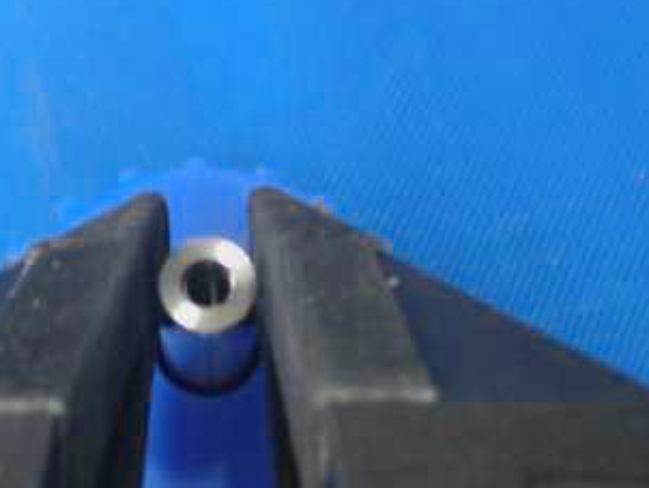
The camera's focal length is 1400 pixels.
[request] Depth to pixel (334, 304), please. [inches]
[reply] I'd estimate 4.7 inches.
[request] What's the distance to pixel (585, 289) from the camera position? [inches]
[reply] I'd estimate 9.0 inches.
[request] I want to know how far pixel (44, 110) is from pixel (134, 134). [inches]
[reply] Straight line: 0.6 inches.
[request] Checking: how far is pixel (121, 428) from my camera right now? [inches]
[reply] That's 5.1 inches.
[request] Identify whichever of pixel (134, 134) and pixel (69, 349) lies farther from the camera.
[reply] pixel (134, 134)
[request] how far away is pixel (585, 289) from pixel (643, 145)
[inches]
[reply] The distance is about 1.2 inches.
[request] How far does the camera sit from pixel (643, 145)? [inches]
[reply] It's roughly 9.4 inches from the lens.
